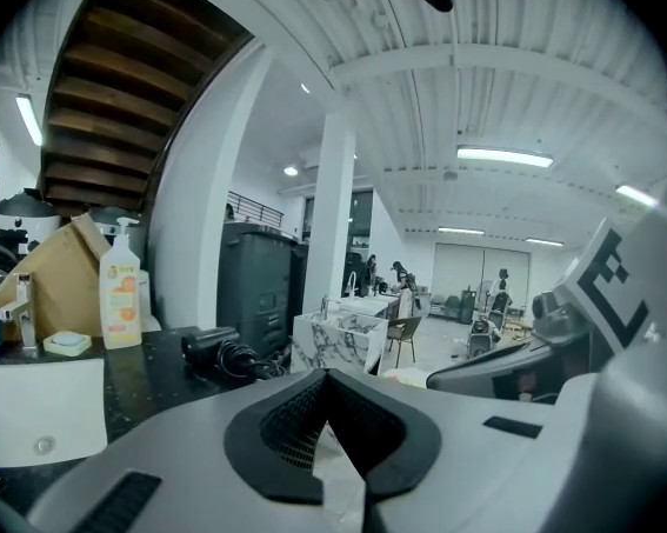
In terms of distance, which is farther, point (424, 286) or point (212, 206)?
point (424, 286)

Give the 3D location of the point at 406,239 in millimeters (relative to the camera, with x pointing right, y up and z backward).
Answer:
(2114, 802, -4982)

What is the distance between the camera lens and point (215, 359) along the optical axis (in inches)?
11.73

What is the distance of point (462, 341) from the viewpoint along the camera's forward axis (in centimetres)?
289.3

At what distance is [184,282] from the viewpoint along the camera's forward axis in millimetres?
769

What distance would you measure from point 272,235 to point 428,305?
4.745 meters

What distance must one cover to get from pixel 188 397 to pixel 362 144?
248.7 centimetres

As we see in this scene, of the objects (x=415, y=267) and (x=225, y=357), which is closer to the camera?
(x=225, y=357)

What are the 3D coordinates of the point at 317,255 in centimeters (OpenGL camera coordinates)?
(-13.1, 8.5, -141.1)

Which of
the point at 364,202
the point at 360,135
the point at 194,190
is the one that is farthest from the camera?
the point at 364,202

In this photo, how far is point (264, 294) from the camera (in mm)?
1085

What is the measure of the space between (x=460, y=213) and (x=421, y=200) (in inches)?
42.92

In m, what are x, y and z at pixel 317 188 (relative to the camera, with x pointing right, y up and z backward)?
(-0.137, 0.671, -1.469)

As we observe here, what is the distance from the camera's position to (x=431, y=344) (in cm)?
279.1

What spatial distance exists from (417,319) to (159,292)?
2668 millimetres

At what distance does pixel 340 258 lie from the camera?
145.0 centimetres

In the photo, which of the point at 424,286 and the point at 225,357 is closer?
the point at 225,357

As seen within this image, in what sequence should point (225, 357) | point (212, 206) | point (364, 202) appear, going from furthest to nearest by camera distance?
point (364, 202)
point (212, 206)
point (225, 357)

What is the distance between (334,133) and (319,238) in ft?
3.309

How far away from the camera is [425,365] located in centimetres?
199.6

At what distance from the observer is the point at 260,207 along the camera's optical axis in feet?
20.356

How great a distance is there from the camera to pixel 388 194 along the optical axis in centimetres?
326.7

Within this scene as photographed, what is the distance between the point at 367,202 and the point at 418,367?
5102mm
